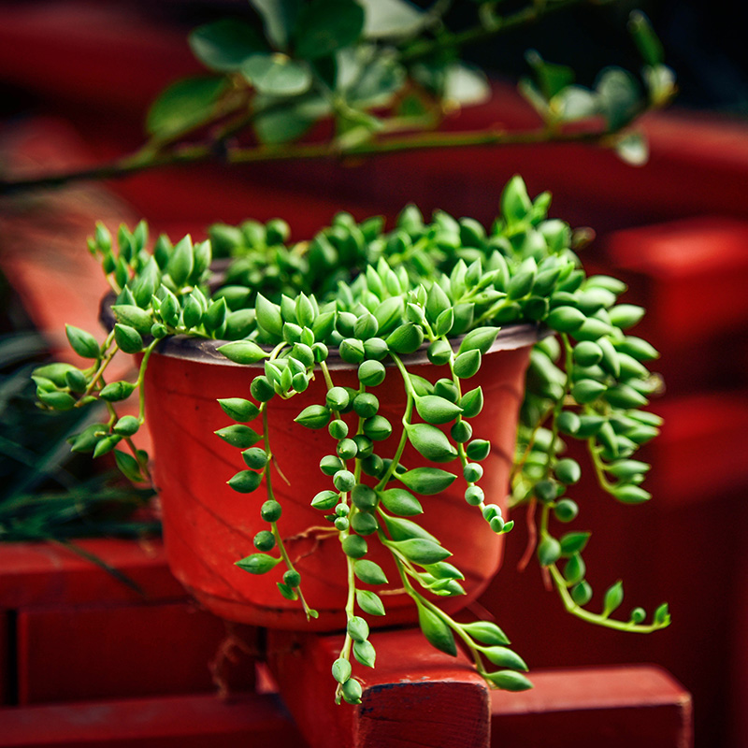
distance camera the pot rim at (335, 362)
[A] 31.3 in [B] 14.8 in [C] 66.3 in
B
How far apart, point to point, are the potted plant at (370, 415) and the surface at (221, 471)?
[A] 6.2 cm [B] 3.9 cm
A
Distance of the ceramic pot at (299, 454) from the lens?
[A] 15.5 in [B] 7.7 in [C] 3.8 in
A
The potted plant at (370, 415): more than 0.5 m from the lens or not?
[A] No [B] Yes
A
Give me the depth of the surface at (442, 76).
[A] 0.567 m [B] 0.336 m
A
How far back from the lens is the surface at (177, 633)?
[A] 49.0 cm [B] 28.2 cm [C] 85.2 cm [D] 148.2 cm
A
